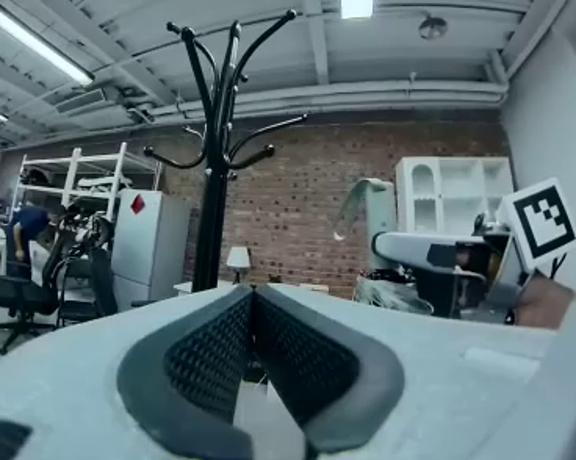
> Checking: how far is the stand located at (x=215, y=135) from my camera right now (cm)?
about 39.9 cm
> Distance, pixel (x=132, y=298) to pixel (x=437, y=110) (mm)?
about 3568 mm
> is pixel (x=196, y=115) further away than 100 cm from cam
yes
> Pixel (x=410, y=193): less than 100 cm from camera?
no
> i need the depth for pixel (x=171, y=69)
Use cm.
about 199.8 cm
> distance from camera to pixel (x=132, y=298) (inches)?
about 78.5 in
